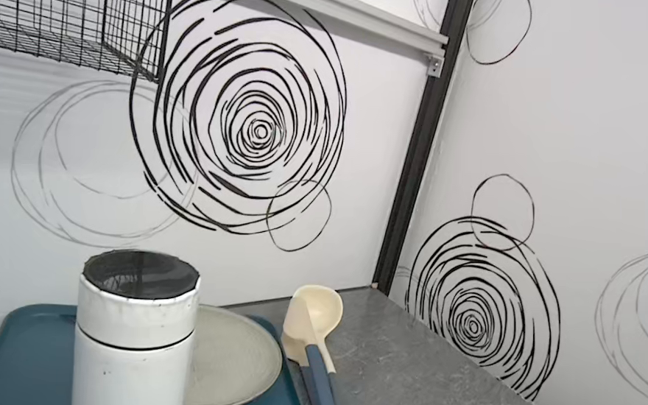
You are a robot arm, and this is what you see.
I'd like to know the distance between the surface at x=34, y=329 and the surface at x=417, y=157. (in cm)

Approximately 62.0 centimetres.

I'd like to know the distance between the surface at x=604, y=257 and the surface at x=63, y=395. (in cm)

Approximately 67.4 centimetres.

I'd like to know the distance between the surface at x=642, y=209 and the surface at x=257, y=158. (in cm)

Approximately 53.4 centimetres.

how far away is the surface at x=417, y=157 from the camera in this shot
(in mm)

Approximately 895 millimetres.

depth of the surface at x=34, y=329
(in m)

Approximately 0.591 metres.

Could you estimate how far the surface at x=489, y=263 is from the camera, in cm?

Approximately 79.3 centimetres.

